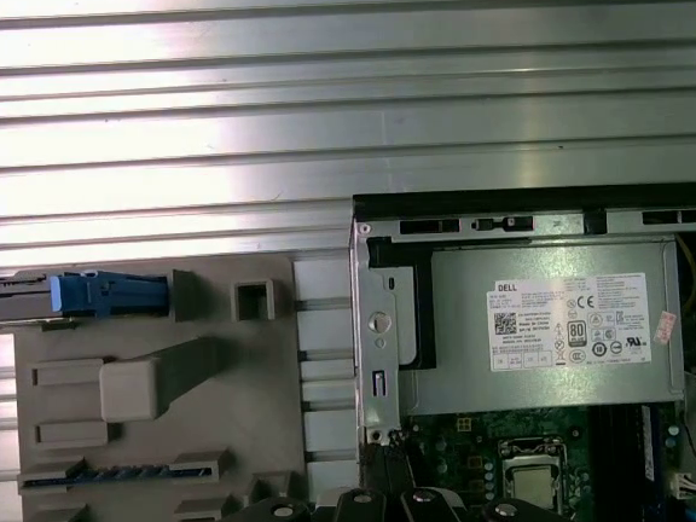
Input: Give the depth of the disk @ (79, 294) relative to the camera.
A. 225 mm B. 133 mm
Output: A.
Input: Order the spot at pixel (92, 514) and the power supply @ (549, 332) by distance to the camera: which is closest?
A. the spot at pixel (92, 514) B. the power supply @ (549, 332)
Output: B.
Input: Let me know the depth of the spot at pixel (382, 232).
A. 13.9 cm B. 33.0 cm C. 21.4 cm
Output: C.
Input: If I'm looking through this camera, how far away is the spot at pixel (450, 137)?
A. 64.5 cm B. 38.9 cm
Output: B.
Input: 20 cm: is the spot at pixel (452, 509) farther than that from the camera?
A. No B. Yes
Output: A.
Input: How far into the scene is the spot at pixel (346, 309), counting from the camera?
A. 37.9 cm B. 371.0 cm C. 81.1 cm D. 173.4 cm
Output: A.
